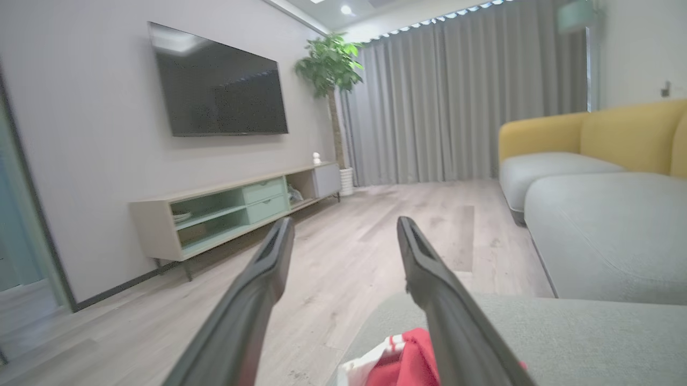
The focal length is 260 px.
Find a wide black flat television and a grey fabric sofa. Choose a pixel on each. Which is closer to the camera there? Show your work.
Wide black flat television: at (220, 89), depth ≈ 201.4 cm
Grey fabric sofa: at (606, 236), depth ≈ 62.1 cm
Compare the depths: 62.1 < 201.4
Closer: grey fabric sofa
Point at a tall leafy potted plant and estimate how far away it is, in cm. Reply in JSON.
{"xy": [328, 64], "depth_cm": 295.5}
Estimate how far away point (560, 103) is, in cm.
280.9
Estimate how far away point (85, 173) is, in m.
1.400
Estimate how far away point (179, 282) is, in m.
1.548
